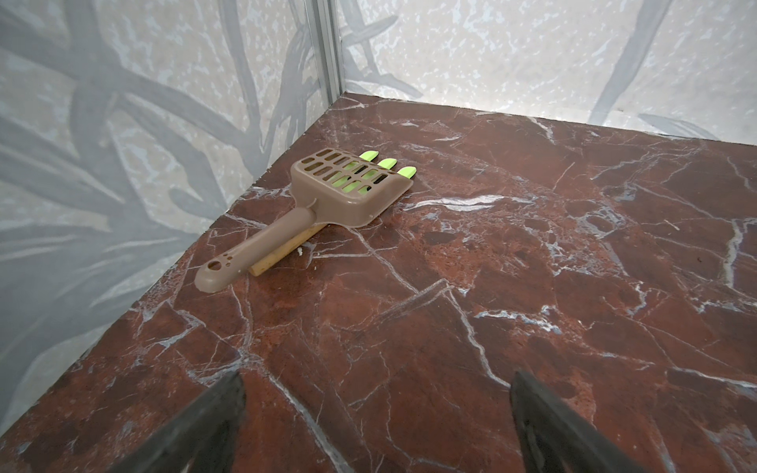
<question>Report the distance the brown slotted scoop near (348,191) lies ahead of the fingertips along the gripper's heading. Give it in millimeters. No need to be exact. Digits only.</question>
<answer>143</answer>
<question>Right or left: which way to slide the gripper toward the brown slotted scoop near (348,191)?</question>
<answer>left</answer>
